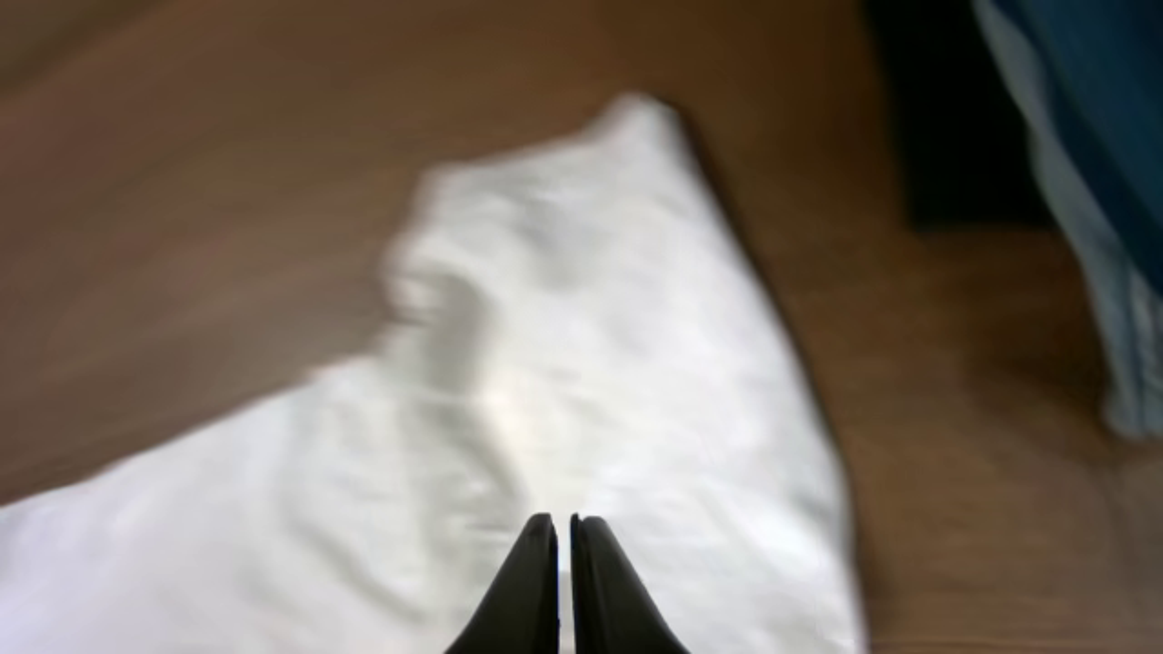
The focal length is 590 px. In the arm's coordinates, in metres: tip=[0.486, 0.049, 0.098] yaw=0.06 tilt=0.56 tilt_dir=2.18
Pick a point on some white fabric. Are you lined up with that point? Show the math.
White fabric: at (578, 382)
Going straight down, the gripper lands at: (673, 444)
Error right in the picture ≈ -0.033 m
Error up in the picture ≈ 0.019 m
Picture right, in the arm's axes = (cos(yaw), sin(yaw)) = (cos(0.06), sin(0.06)) = (0.998, 0.060)
Picture up, in the arm's axes = (-sin(yaw), cos(yaw)) = (-0.060, 0.998)
Move = error right × picture right + error up × picture up = -0.033 × (0.998, 0.060) + 0.019 × (-0.060, 0.998) = (-0.034, 0.017) m
Target = tip + move = (0.486, 0.049) + (-0.034, 0.017) = (0.452, 0.066) m
Distance to move = √((-0.034)² + 0.017²) = 0.038 m
Lined up (within 0.02 m)? 0.038 ≥ 0.02, so no
